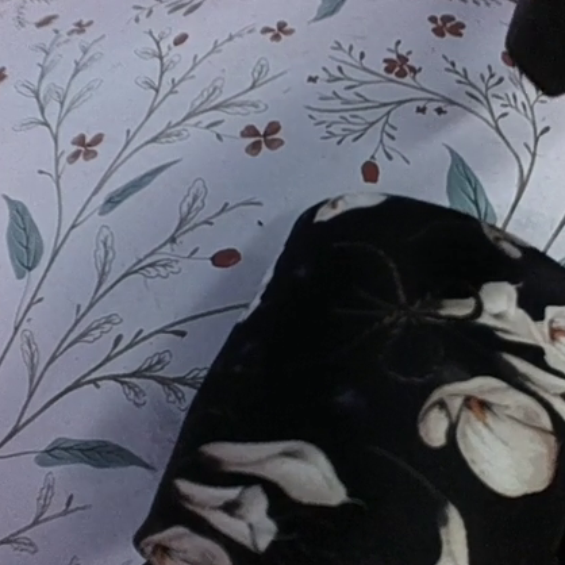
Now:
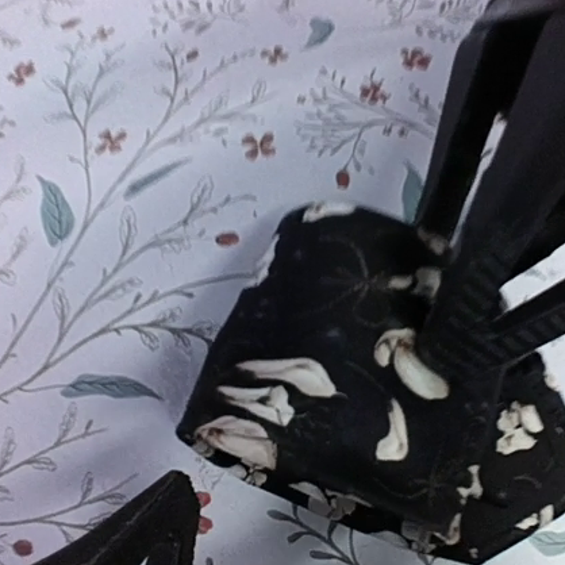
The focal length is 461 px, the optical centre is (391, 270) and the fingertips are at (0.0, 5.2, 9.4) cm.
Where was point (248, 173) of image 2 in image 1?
[249, 172]
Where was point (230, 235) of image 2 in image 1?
[229, 253]
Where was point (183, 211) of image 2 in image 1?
[170, 226]
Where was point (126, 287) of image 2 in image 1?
[104, 326]
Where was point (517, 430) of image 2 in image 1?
out of view
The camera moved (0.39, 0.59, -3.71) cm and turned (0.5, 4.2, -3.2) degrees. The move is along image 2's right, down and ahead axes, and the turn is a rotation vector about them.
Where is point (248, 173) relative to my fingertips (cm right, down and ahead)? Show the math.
Match in image 1: (249, 172)
Lens distortion: too large to triangulate
Depth ~ 16.5 cm
Right of the camera ~ -5.4 cm
Down from the camera ~ -3.6 cm
From the fingertips = (right, down, depth) - fingertips = (-5.4, -3.6, 16.5) - (0.0, 5.2, 9.4) = (-5.4, -8.8, 7.1) cm
Between the fingers? no
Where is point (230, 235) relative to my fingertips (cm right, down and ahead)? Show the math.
Match in image 1: (229, 253)
Lens distortion: small
With the camera's turn undone = (229, 253) rotated by (-0.5, -4.2, 3.2) degrees = (191, 246)
Parallax in x = 191 - 230 = -39 px
Pixels from centre = 191 - 391 = -200 px
Depth = (focal length * move right - pixels from centre * move ahead) / parallax = (461 * 0.39 - (-200) * (-3.71)) / (-39) = (179.79 - 742) / (-39) = -562.21 / (-39) = 14.4 cm
Right of the camera ~ -5.3 cm
Down from the camera ~ -1.1 cm
From the fingertips = (right, down, depth) - fingertips = (-5.3, -1.1, 14.4) - (0.0, 5.2, 9.4) = (-5.3, -6.3, 5.0) cm
Between the fingers? no
